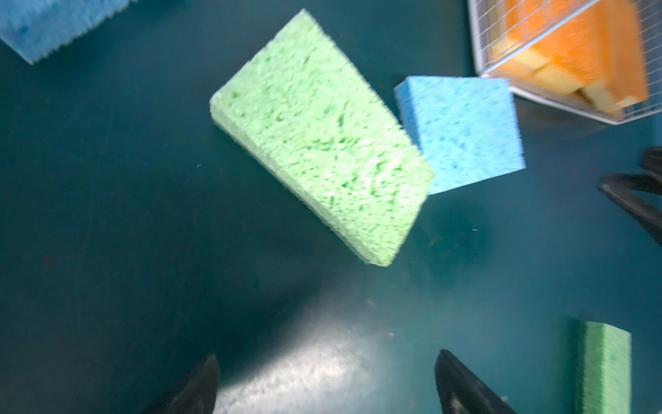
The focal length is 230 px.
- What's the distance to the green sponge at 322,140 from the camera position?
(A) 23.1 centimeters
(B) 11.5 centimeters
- B
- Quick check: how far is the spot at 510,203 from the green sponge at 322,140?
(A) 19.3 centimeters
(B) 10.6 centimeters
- A
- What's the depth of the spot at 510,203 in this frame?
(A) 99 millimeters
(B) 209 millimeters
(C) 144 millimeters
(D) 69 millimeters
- B
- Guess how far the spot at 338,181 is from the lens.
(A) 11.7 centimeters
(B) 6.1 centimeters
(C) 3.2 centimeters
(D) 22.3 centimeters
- A
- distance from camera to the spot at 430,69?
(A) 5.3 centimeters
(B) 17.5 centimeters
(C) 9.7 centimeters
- B
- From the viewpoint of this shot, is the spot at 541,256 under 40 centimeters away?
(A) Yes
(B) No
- A
